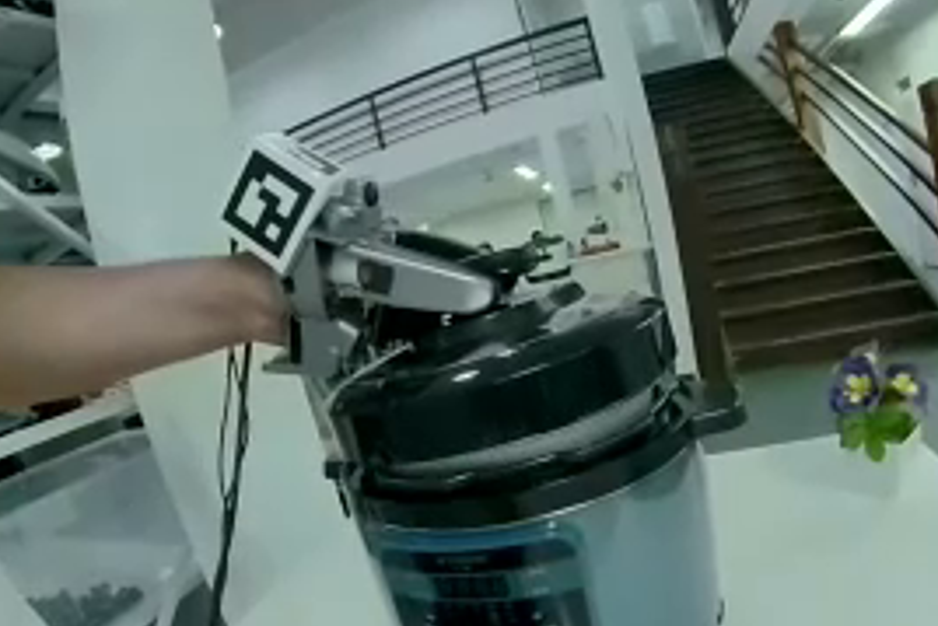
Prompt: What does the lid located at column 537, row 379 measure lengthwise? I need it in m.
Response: 0.194

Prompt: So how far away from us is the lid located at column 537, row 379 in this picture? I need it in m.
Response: 0.255

